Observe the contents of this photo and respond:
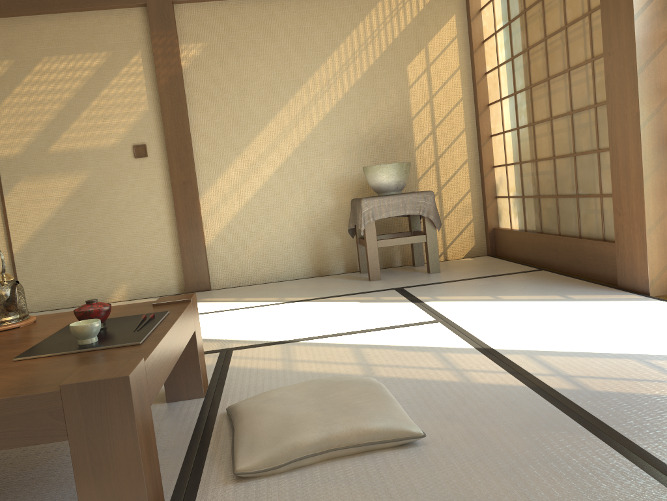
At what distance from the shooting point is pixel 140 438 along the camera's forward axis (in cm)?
114

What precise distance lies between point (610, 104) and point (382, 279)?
1874 mm

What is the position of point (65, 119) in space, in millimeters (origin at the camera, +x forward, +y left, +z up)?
(4431, 2056, 1007)

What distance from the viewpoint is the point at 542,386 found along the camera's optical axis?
69.3 inches

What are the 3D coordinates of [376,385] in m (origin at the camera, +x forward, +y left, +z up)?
(1.69, -0.12, -0.39)

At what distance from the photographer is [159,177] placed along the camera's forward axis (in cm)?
454

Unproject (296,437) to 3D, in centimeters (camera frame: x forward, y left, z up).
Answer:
(142, 9, -46)

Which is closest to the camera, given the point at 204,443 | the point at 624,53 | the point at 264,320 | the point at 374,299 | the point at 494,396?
the point at 204,443

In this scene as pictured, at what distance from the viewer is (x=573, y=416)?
1526 millimetres

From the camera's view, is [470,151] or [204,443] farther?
[470,151]

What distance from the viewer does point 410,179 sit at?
475 cm

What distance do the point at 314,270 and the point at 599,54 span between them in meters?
2.58

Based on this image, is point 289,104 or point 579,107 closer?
point 579,107

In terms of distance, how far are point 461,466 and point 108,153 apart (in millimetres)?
3962

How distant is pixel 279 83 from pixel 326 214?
1.10 m

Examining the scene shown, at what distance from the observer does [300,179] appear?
15.3 ft

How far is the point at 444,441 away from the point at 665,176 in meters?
2.00

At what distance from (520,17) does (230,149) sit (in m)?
2.33

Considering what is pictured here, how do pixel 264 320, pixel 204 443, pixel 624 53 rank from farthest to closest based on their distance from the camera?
pixel 264 320
pixel 624 53
pixel 204 443

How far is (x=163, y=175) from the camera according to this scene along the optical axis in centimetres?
454

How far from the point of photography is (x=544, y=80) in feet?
12.2

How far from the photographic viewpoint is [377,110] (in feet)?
15.3

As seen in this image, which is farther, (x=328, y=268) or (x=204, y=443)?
(x=328, y=268)
